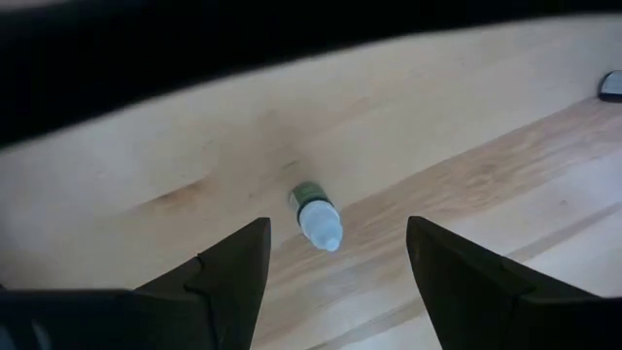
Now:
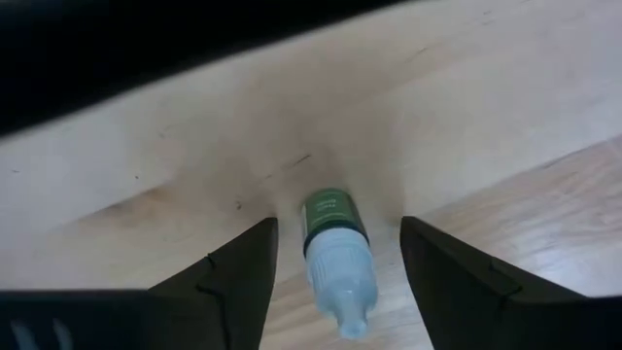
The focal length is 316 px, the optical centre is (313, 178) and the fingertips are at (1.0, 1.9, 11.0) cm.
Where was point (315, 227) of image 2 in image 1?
[304, 201]
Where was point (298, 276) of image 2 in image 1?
[294, 238]
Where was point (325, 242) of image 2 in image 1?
[310, 210]
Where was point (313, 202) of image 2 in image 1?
[299, 189]
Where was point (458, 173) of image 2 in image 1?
[390, 168]
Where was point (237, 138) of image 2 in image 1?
[252, 150]
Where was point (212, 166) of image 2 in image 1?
[234, 168]
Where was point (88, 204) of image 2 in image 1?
[145, 193]
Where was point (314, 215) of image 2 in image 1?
[302, 195]
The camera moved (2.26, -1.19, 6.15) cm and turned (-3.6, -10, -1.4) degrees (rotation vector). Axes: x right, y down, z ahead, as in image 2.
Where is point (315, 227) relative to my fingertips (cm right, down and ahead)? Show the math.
In image 1: (304, 201)
Lens distortion: small
Without the rotation = (304, 201) rotated by (3.6, 10, 1.4) degrees = (359, 182)
Shift in y = 182 - 227 = -45 px
Pixels from centre = 182 - 178 = 4 px
Depth = (focal length · move down - pixels from centre · move ahead) / shift = (316 · (-1.19) - 4 · 6.15) / (-45) = (-376.04 - 24.6) / (-45) = -400.64 / (-45) = 8.9 cm
Right of the camera = (x - centre x) · depth / focal length = (315 - 313) · 8.9 / 316 = 0.1 cm
Down from the camera = (y - centre y) · depth / focal length = (227 - 178) · 8.9 / 316 = 1.4 cm
Offset = (right, down, depth) - fingertips = (0.1, 1.4, 8.9) - (1.0, 1.9, 11.0) = (-0.9, -0.5, -2.1) cm
Between the fingers? maybe
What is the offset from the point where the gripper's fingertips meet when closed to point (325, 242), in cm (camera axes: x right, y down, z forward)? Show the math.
In image 1: (310, 210)
Lens distortion: small
Without the rotation = (310, 210) rotated by (3.6, 10, 1.4) degrees = (365, 191)
Shift in y = 191 - 242 = -51 px
Pixels from centre = 191 - 178 = 13 px
Depth = (focal length · move down - pixels from centre · move ahead) / shift = (316 · (-1.19) - 13 · 6.15) / (-51) = (-376.04 - 79.95) / (-51) = -455.99 / (-51) = 8.9 cm
Right of the camera = (x - centre x) · depth / focal length = (325 - 313) · 8.9 / 316 = 0.3 cm
Down from the camera = (y - centre y) · depth / focal length = (242 - 178) · 8.9 / 316 = 1.8 cm
Offset = (right, down, depth) - fingertips = (0.3, 1.8, 8.9) - (1.0, 1.9, 11.0) = (-0.7, -0.1, -2.1) cm
Between the fingers? yes
